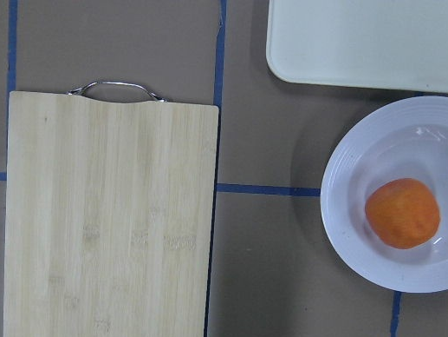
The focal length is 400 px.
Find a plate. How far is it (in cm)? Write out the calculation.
Position in the image: (429, 139)
Edge pixels: (404, 100), (404, 291)
Apparent size = 291 − 100 = 191 px
True size ≈ 22.0 cm
Distance from the camera = focal length × true size ÷ apparent size = 400 × 22.0 ÷ 191 = 46.1 cm
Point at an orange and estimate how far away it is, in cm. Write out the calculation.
Position in the image: (402, 210)
Edge pixels: (373, 229), (434, 198)
Apparent size = √((434 − 373)² + (229 − 198)²) = 68 px
True size ≈ 7.4 cm
Distance from the camera = focal length × true size ÷ apparent size = 400 × 7.4 ÷ 68 = 43.5 cm
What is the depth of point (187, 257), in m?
0.48
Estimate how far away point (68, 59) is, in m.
0.46
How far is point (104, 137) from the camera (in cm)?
45.7
